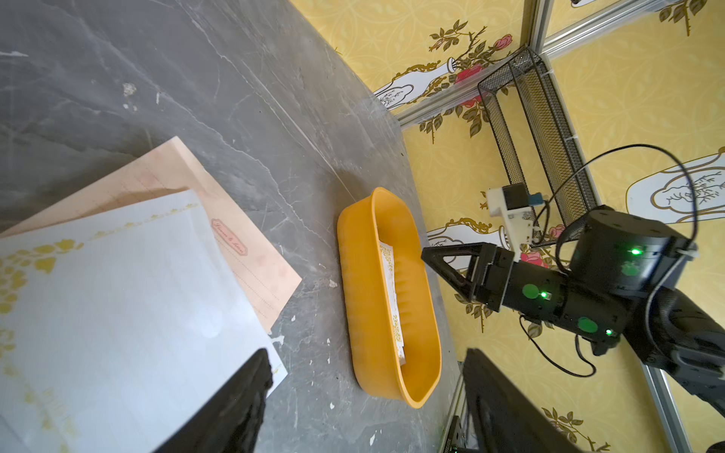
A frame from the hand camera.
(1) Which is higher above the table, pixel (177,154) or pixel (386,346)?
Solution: pixel (386,346)
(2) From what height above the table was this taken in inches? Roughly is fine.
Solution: 7 inches
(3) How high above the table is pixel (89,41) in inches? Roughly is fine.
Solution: 0 inches
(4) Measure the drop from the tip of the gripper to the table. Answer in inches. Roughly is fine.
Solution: 5 inches
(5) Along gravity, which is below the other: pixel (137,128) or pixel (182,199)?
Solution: pixel (137,128)
